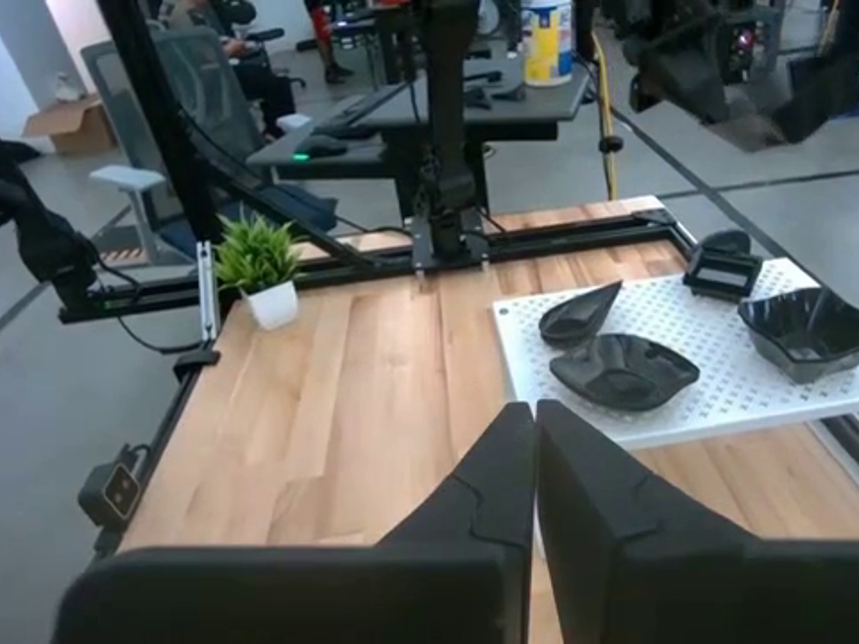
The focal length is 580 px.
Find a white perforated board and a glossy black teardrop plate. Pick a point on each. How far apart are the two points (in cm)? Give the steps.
White perforated board: at (745, 399), depth ≈ 44.6 cm
Glossy black teardrop plate: at (621, 369), depth ≈ 44.6 cm
Gap across the image ≈ 9.8 cm
Depth gap = 44.6 - 44.6 = 0.0 cm
Total distance = √(gap across the image² + depth gap²) = √(9.8² + 0.0²) = 9.8 cm
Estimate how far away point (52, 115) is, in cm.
473.7
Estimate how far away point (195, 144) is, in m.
0.799
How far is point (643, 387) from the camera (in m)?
0.430
